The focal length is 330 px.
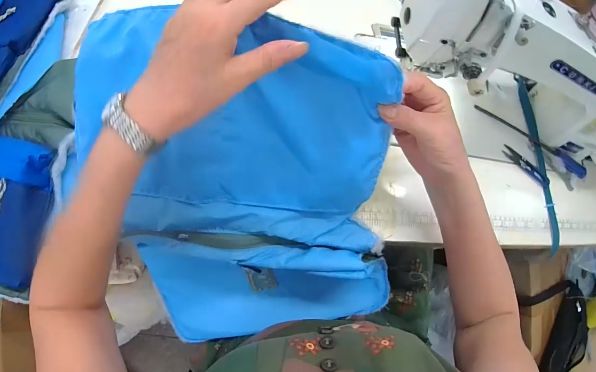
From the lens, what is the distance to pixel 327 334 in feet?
0.929

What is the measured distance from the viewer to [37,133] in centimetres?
32.1

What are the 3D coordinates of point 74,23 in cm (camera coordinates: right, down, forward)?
(-34.6, -26.6, 39.1)

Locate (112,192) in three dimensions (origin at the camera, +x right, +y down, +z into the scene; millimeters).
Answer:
(-124, 4, 198)

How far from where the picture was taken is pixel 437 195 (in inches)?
12.41

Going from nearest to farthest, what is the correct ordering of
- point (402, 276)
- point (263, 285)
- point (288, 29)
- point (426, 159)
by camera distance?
1. point (288, 29)
2. point (426, 159)
3. point (263, 285)
4. point (402, 276)

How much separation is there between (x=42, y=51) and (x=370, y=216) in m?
0.505

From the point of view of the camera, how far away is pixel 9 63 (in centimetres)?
30.3

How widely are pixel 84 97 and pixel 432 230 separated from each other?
1.372 ft

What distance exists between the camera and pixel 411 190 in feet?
1.292

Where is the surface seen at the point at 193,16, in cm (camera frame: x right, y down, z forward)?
(-6.2, -10.7, 17.9)

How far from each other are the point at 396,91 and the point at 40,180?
39.1 centimetres

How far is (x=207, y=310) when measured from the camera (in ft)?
1.459

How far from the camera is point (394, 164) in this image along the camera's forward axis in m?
0.410

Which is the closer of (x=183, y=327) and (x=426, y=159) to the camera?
(x=426, y=159)

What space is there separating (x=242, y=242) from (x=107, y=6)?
45.4 centimetres

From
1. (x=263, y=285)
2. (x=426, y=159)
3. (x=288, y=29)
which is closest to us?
(x=288, y=29)

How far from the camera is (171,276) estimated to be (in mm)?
437

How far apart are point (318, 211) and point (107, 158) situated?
22.0 centimetres

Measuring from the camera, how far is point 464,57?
0.292m

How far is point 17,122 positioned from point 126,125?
0.301m

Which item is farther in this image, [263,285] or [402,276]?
[402,276]
